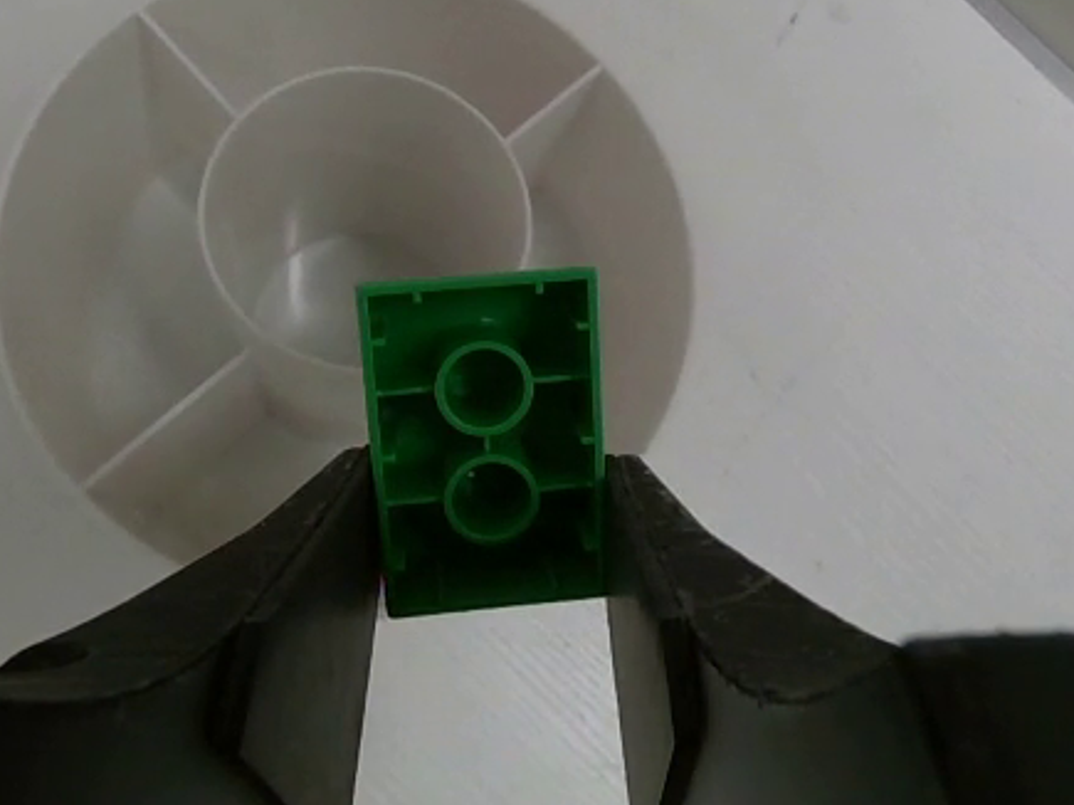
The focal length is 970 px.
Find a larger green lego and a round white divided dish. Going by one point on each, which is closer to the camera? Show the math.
Larger green lego: pixel (480, 366), depth ~ 13.5 cm
Round white divided dish: pixel (314, 122), depth ~ 21.1 cm
Comparison: 13.5 < 21.1
Closer: larger green lego
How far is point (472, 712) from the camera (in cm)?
27.8
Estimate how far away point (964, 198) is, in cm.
35.1
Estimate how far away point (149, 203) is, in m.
0.281
